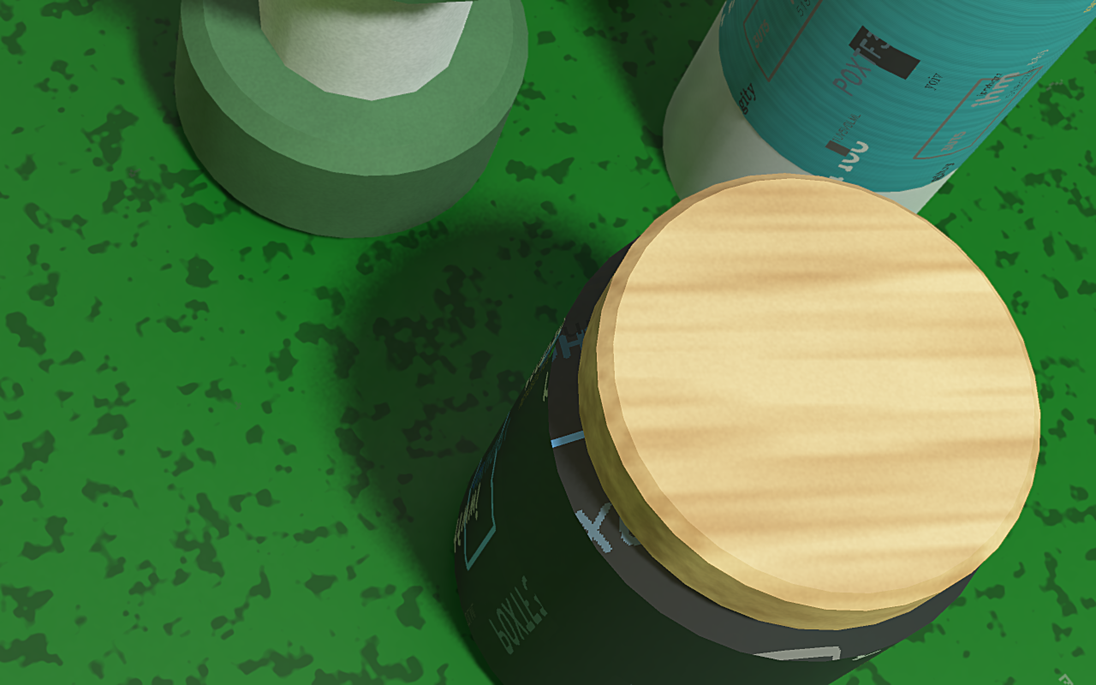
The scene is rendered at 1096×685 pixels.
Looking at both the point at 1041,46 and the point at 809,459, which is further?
the point at 1041,46

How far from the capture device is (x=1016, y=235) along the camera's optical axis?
1.359ft

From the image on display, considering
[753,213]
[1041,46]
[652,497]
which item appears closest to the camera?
[652,497]

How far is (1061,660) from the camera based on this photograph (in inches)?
14.72

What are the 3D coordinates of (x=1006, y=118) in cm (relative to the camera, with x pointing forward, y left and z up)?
(42.7, -10.9, 5.3)

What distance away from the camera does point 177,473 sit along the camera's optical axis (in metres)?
0.346

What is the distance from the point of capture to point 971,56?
0.315 metres

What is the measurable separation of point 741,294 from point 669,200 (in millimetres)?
129

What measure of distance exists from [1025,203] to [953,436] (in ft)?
0.543

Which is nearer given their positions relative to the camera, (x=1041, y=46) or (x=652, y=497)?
(x=652, y=497)

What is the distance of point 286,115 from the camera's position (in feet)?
1.123

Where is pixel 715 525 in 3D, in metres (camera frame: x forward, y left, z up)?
(0.253, -0.024, -0.026)

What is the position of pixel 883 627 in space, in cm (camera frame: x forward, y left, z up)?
(27.2, -5.1, -4.3)

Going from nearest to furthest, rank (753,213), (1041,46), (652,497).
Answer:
(652,497), (753,213), (1041,46)

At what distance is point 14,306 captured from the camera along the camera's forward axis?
351mm

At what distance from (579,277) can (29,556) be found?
12.6 cm

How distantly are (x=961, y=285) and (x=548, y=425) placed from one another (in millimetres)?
68

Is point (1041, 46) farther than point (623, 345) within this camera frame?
Yes

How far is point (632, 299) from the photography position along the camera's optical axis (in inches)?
10.41

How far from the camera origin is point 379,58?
334 millimetres

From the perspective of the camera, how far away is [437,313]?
37.2cm

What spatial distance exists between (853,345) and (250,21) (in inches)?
5.68

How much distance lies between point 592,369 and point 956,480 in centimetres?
5.6
